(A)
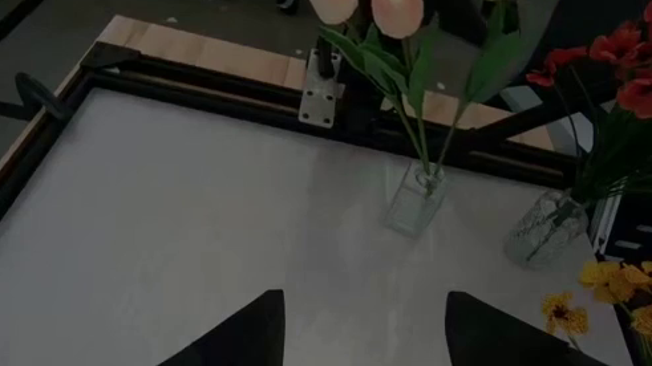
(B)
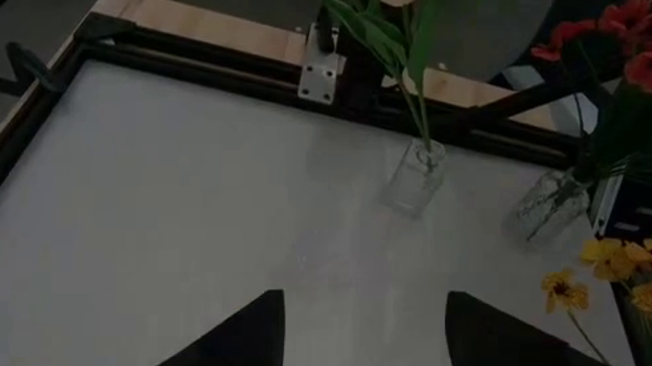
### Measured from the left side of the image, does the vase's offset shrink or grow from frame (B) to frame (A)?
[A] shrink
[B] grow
[B] grow

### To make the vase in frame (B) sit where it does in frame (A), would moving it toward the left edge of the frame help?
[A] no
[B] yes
[A] no

